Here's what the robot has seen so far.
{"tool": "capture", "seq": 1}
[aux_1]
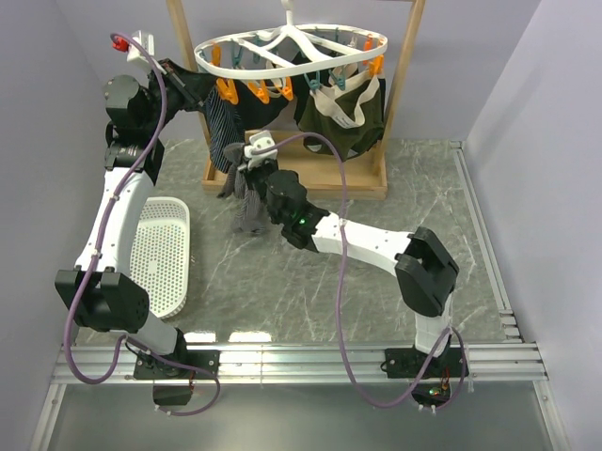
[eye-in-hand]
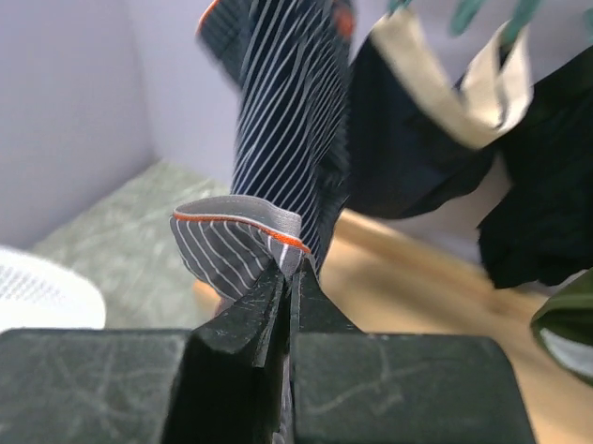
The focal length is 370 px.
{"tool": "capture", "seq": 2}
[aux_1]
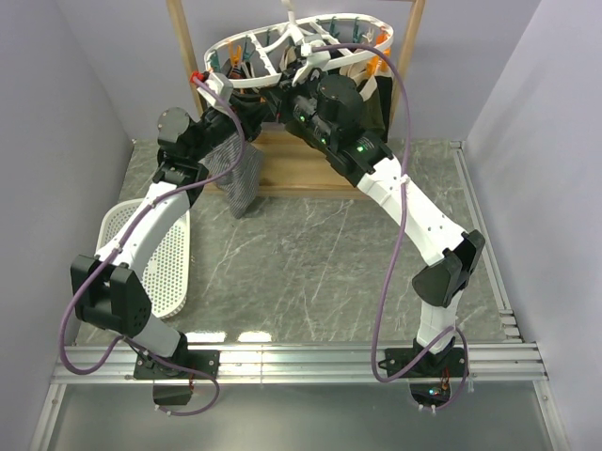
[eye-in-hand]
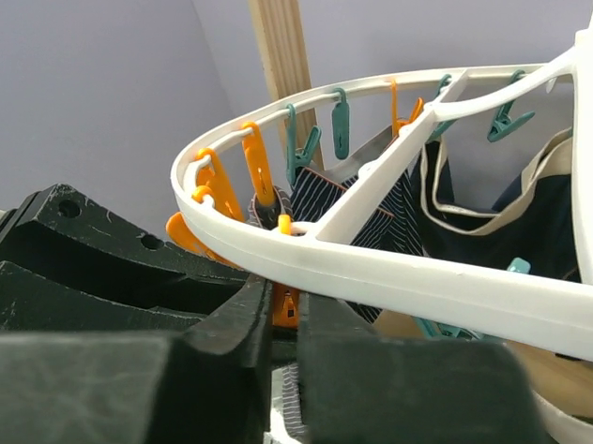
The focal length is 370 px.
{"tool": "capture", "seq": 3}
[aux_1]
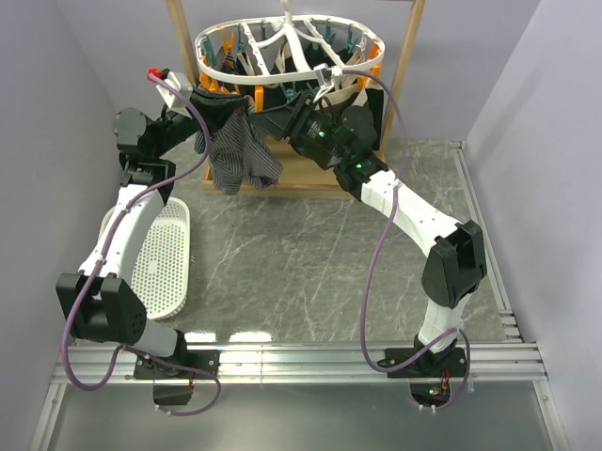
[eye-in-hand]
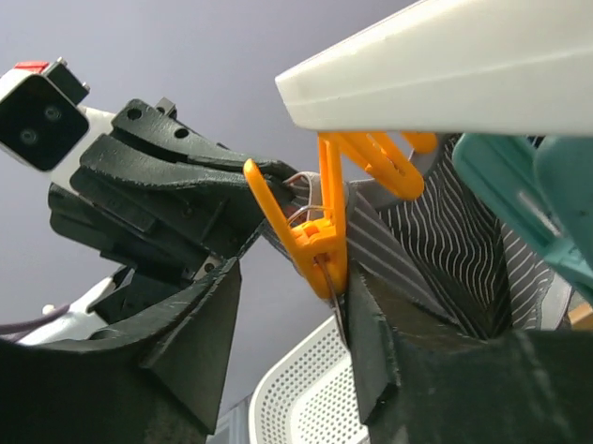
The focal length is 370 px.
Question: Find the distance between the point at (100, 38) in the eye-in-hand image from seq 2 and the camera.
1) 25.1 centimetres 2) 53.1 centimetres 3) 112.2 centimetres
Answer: 2)

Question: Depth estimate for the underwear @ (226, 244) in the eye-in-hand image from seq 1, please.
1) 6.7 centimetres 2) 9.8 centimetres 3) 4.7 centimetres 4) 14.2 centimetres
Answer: 4)

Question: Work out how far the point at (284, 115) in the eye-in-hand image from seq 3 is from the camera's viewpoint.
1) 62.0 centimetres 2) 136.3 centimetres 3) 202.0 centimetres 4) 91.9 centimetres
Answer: 1)

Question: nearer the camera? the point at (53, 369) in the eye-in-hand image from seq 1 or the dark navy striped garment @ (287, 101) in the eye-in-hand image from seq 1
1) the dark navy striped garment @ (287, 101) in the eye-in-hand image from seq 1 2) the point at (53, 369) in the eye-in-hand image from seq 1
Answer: 2)

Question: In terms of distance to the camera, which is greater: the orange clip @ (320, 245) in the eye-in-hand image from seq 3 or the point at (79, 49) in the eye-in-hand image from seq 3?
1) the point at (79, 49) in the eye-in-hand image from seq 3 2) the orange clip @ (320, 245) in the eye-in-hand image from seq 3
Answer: 1)

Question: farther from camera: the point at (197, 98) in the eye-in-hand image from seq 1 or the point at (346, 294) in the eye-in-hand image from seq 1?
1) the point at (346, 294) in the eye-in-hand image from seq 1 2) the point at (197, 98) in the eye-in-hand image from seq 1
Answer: 2)

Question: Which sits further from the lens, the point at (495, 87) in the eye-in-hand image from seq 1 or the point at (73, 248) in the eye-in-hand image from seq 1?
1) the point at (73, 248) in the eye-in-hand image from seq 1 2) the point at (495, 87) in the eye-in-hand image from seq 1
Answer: 1)

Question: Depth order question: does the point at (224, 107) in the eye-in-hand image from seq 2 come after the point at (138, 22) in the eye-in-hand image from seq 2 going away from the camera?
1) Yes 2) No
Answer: 1)

